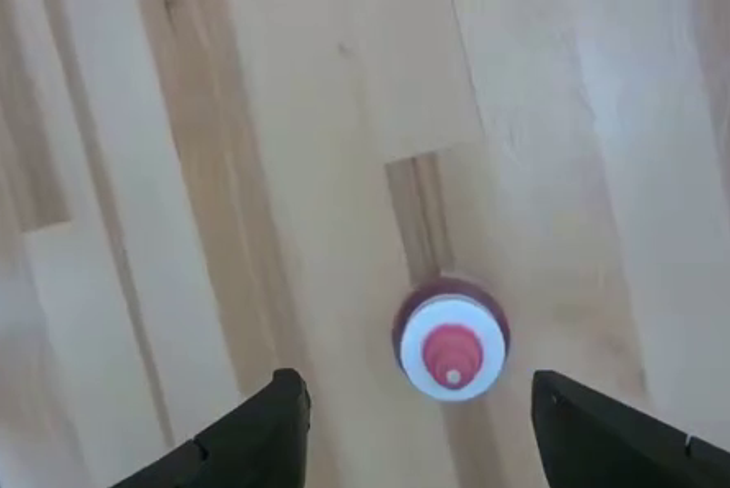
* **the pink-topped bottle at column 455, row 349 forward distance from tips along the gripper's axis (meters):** 0.028
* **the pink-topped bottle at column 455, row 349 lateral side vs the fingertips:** right
